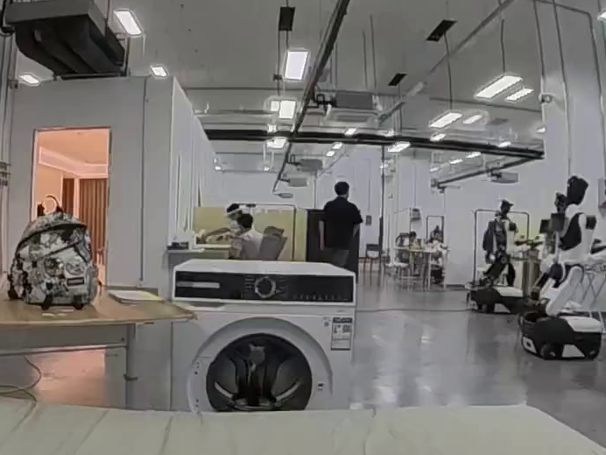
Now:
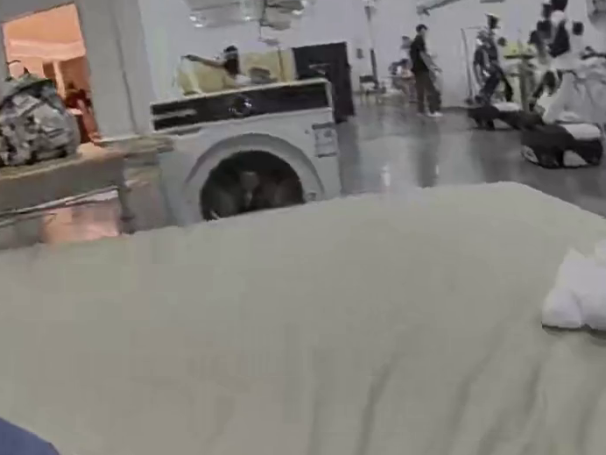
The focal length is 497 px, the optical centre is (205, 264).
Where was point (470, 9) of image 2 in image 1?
[482, 187]
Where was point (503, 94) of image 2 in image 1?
[506, 278]
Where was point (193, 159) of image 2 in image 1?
[208, 333]
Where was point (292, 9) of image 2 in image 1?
[311, 168]
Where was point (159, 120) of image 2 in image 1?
[181, 287]
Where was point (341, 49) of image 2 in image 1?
[352, 214]
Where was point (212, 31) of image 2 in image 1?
[230, 176]
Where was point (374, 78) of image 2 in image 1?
[379, 247]
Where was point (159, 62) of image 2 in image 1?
[178, 203]
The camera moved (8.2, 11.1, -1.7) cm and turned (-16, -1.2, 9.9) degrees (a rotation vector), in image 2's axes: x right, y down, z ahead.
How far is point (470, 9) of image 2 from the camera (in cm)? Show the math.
In image 1: (482, 187)
Lens distortion: too large to triangulate
Depth by eye ≈ 620.3 cm
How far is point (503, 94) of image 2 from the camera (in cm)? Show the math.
In image 1: (506, 278)
Lens distortion: too large to triangulate
Depth by eye ≈ 564.2 cm
